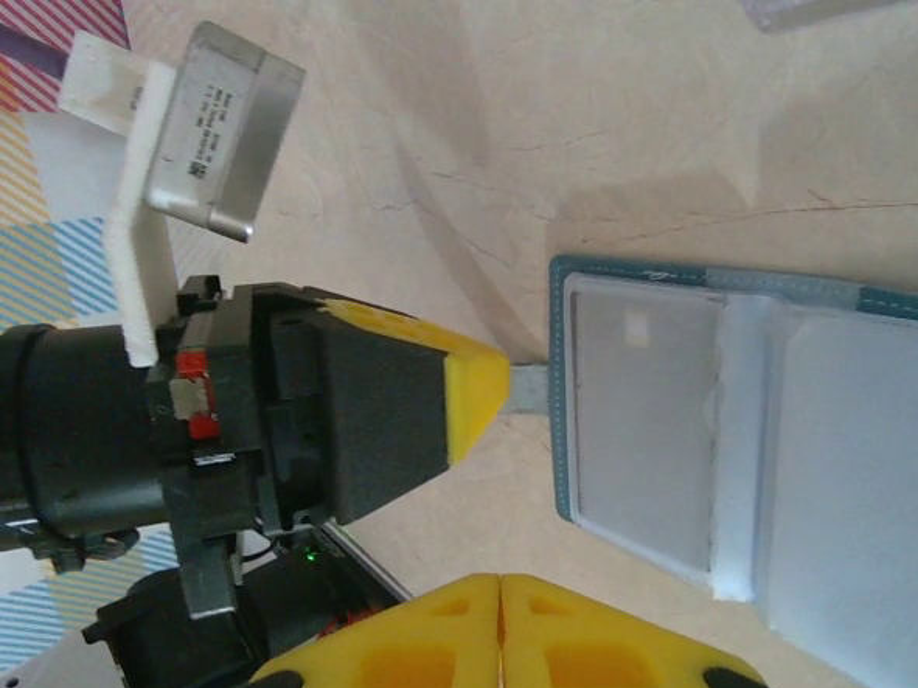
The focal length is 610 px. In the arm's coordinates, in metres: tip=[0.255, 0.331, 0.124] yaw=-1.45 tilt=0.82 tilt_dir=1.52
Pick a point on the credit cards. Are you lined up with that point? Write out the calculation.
Credit cards: at (640, 421)
Going straight down, the gripper lands at: (771, 423)
Offset right in the image ≈ -0.042 m
Offset up in the image ≈ -0.014 m
Image right, in the arm's axes = (cos(yaw), sin(yaw)) = (cos(-1.45), sin(-1.45)) = (0.121, -0.993)
Image up, in the arm's axes = (-sin(yaw), cos(yaw)) = (0.993, 0.121)
Move = offset right · image right + offset up · image up = -0.042 · (0.121, -0.993) + (-0.014) · (0.993, 0.121) = (-0.019, 0.040) m
Target = tip + move = (0.255, 0.331) + (-0.019, 0.040) = (0.236, 0.371) m
Length of the move = √((-0.019)² + 0.040²) = 0.044 m
Lined up (within 0.02 m)? 0.044 ≥ 0.02, so no
